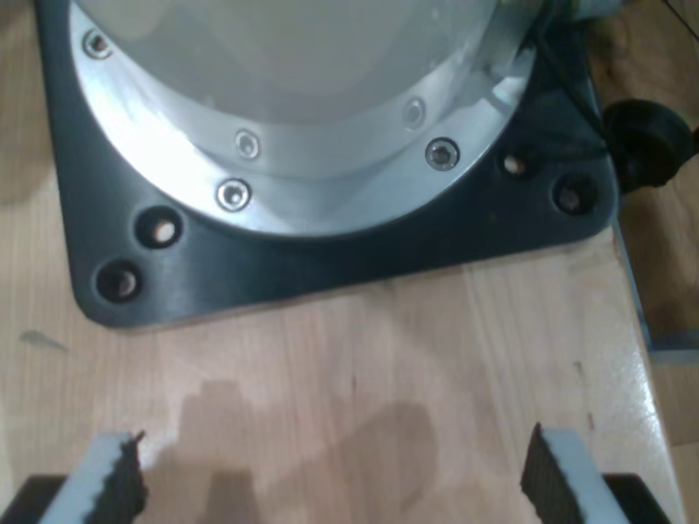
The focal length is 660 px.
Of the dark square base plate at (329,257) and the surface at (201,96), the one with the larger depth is the dark square base plate at (329,257).
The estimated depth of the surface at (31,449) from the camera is 0.174 m.
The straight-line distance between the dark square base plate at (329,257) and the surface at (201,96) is 0.060 m.
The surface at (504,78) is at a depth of 0.167 m.
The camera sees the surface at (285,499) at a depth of 0.172 m.
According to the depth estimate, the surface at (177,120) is 0.159 m from the camera.
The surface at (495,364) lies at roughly 0.175 m from the camera.
